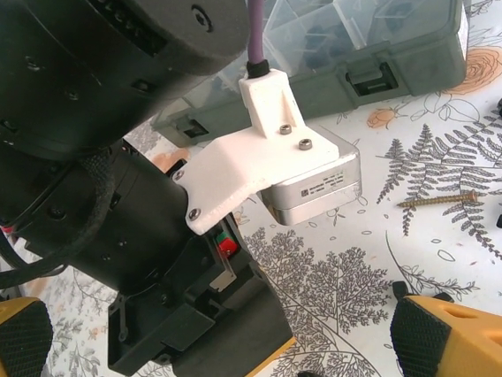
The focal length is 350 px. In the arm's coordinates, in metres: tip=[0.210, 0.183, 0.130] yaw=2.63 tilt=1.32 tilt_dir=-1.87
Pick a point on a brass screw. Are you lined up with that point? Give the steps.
Brass screw: pixel (471, 196)
Going straight down, the gripper lands: below the picture
Offset right in the picture ≈ 0.076 m
Offset up in the picture ≈ 0.079 m
Picture right, in the arm's axes = (cos(yaw), sin(yaw)) = (cos(2.63), sin(2.63)) = (-0.872, 0.490)
Picture up, in the arm's axes = (-sin(yaw), cos(yaw)) = (-0.490, -0.872)
Move = offset right × picture right + offset up × picture up = 0.076 × (-0.872, 0.490) + 0.079 × (-0.490, -0.872) = (-0.105, -0.032) m
Goal = tip + move = (0.210, 0.183) + (-0.105, -0.032) = (0.105, 0.151) m
Distance to move = √((-0.105)² + (-0.032)²) = 0.110 m
Lined up (within 0.02 m)? 0.110 ≥ 0.02, so no
